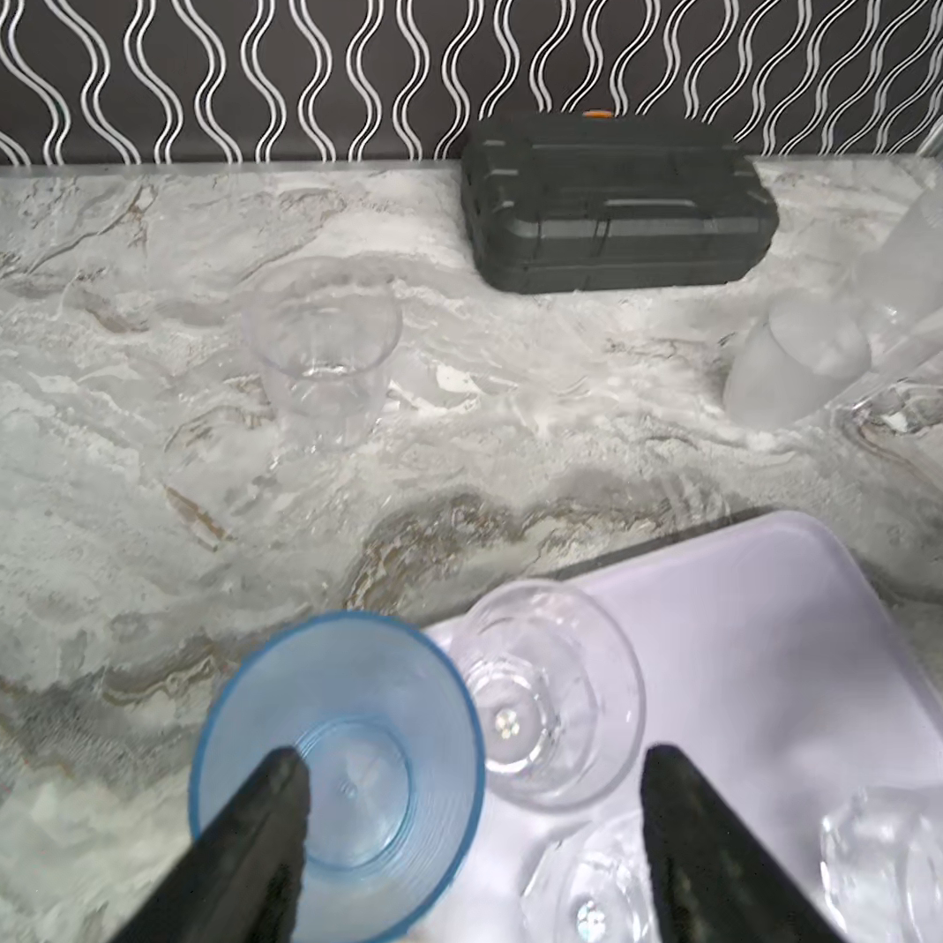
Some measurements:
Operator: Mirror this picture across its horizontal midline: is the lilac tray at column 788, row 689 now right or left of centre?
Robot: Right.
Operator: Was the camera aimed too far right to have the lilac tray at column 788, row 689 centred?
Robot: No.
